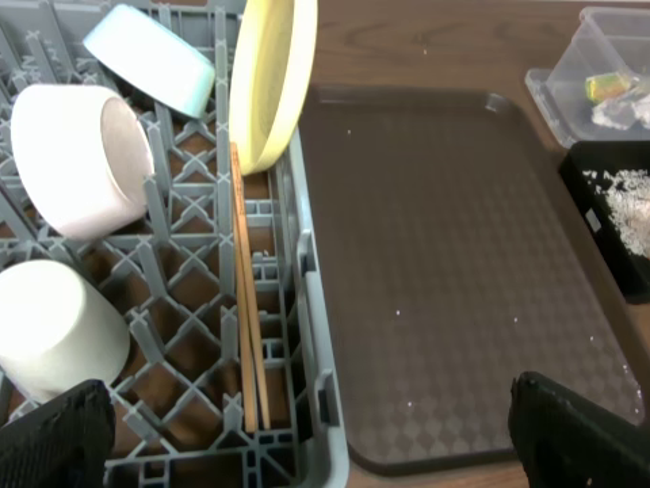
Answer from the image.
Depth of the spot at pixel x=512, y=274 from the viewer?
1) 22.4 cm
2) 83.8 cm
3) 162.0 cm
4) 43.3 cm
4
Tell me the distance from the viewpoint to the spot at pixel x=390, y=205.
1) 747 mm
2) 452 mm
2
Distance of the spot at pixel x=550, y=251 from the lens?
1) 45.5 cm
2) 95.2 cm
1
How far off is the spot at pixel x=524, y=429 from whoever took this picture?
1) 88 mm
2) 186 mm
1
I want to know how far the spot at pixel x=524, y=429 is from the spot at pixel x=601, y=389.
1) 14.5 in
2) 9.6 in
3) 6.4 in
1
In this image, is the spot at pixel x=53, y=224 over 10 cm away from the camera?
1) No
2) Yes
2
